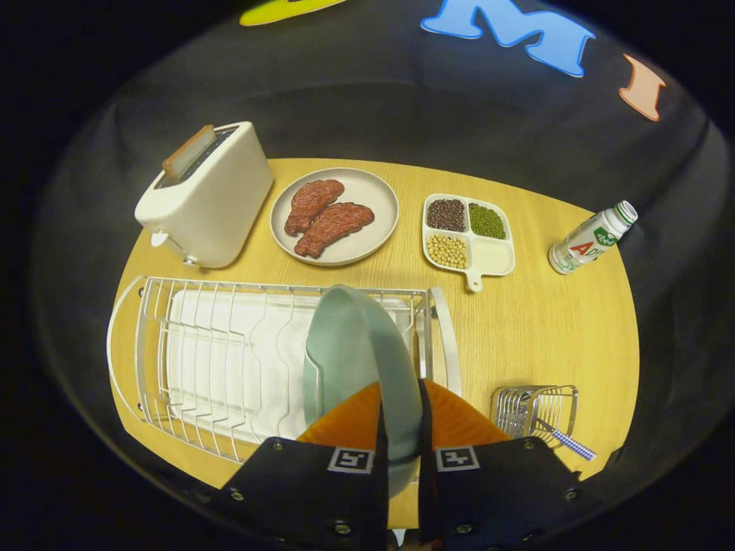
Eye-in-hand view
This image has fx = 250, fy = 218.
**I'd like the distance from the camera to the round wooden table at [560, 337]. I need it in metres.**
0.306 metres

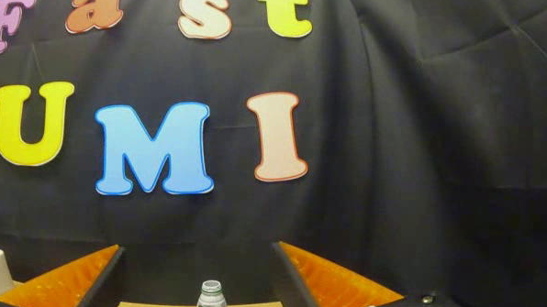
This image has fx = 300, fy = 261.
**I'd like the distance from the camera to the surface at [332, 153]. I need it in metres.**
0.903 metres

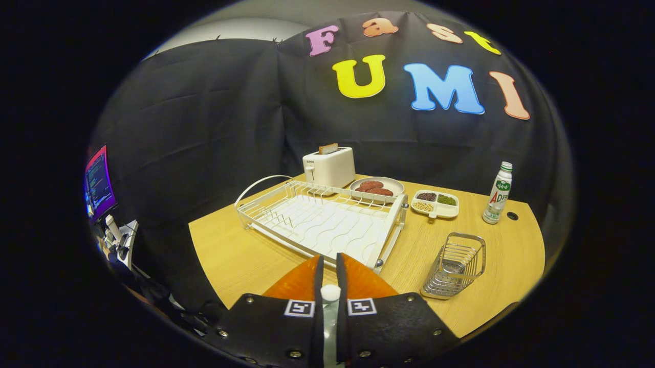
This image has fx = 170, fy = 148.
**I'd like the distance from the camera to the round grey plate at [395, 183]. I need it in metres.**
0.632 metres

